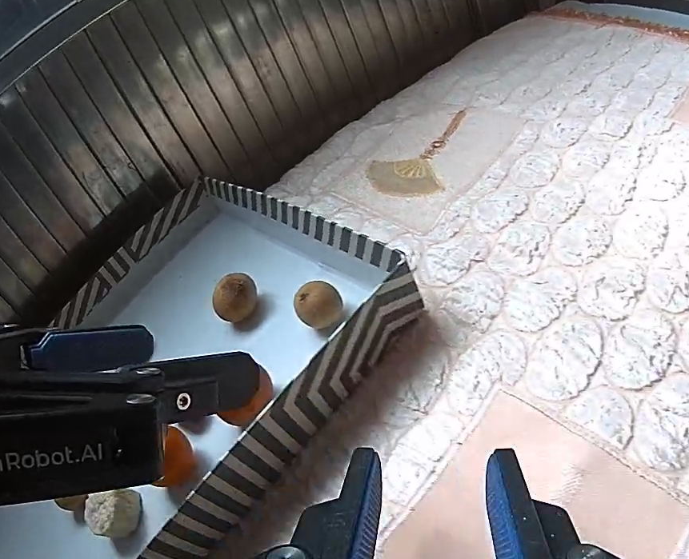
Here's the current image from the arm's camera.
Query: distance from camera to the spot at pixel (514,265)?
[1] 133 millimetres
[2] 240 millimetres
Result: 2
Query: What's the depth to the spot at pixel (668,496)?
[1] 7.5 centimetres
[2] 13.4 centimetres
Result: 2
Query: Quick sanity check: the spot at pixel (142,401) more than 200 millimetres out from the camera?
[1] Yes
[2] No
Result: 2
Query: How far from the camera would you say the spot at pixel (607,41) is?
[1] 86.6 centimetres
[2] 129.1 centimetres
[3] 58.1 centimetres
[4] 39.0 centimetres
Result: 4
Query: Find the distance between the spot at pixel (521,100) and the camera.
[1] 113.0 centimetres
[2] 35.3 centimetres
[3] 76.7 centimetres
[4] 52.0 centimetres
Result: 2
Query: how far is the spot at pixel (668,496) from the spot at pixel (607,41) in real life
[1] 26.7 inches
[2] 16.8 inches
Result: 2
